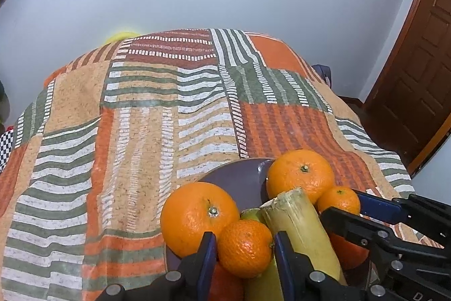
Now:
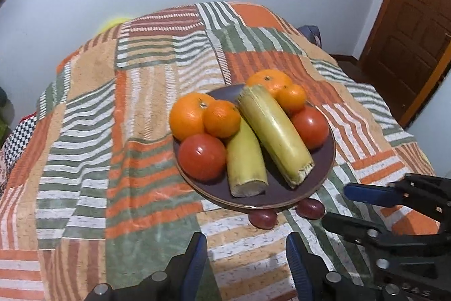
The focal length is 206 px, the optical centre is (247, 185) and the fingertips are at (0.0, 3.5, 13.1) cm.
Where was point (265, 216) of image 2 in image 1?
out of view
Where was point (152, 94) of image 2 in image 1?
[141, 155]
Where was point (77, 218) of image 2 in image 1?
out of view
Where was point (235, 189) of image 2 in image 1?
out of view
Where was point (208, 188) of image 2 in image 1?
out of view
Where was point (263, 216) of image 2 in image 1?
out of view
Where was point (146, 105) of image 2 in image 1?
[132, 173]
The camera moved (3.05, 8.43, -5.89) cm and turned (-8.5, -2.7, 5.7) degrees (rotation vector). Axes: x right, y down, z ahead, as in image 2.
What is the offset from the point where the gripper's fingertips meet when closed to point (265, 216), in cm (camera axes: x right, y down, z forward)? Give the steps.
Same point in image 1: out of view, so can't triangulate
Depth by eye: about 18.5 cm
Right of the camera = (x - centre x) * depth / focal length = (265 - 247) * 18.5 / 206 = 1.6 cm
Down from the camera = (y - centre y) * depth / focal length = (216 - 185) * 18.5 / 206 = 2.8 cm
Offset = (right, down, depth) - fingertips = (1.6, 2.8, 18.5) - (0.0, 3.5, 13.1) = (1.6, -0.7, 5.4) cm
If I closed now, would that point be between the fingertips? no
